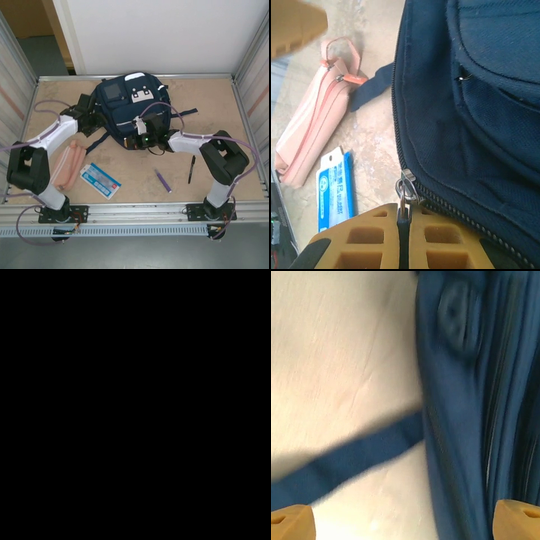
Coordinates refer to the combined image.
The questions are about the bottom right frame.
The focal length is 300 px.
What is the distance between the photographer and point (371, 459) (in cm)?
18.2

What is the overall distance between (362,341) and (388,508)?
4.20 inches

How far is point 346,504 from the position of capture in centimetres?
17.9

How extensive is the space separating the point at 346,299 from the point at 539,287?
0.10m

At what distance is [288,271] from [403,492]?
146mm

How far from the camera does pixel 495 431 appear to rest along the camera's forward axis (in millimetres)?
159

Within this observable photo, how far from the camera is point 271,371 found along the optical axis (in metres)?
0.15

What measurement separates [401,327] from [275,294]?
7.1 cm

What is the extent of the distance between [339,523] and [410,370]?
0.10 m

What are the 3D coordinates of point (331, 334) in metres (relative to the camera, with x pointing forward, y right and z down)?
(0.164, -0.041, -0.039)

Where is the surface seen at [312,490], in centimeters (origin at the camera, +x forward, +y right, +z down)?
(17.0, -5.5, 5.0)

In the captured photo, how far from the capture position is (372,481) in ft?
0.60

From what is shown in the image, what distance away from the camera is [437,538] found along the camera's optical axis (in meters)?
0.21

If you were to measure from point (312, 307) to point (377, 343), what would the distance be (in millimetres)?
41

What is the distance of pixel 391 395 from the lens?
18.3 centimetres

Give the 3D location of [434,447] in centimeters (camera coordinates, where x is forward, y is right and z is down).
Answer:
(17.4, 1.7, 2.5)

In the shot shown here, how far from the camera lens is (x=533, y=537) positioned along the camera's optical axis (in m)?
0.07

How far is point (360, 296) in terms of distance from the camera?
0.549ft
